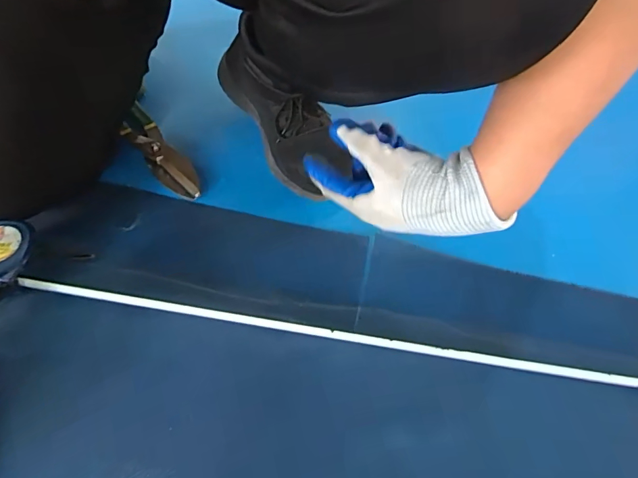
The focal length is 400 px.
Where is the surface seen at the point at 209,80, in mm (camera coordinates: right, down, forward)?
(-152, -220, 548)

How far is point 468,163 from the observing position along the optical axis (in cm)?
26.4

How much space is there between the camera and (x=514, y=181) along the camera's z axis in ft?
0.884

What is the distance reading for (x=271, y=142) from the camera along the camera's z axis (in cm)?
48.4

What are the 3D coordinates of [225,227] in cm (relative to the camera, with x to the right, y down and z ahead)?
(-10.9, -1.4, 47.6)

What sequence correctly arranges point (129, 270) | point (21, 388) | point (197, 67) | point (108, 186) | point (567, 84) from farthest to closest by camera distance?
point (197, 67) > point (108, 186) > point (129, 270) > point (21, 388) > point (567, 84)

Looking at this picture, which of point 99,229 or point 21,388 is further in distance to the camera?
point 99,229

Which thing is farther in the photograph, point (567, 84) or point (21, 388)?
point (21, 388)

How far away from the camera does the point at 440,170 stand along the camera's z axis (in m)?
0.276

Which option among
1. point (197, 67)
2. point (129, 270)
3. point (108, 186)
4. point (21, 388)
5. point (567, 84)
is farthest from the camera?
point (197, 67)

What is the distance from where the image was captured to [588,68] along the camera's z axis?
0.233 meters

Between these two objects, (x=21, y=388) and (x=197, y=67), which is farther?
(x=197, y=67)

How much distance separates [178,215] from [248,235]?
0.268 feet

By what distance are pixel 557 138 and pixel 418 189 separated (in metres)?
0.095

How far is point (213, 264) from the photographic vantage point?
45.1 centimetres

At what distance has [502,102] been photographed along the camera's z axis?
268 mm

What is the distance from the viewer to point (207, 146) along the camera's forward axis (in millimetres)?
559

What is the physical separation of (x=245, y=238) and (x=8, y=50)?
27.1cm

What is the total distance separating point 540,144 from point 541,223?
62.94 inches

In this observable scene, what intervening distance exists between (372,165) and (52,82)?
0.305m

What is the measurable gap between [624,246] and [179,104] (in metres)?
1.392

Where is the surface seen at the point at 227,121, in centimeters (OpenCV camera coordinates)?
(-12.8, -16.7, 56.0)

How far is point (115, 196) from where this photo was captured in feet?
1.524
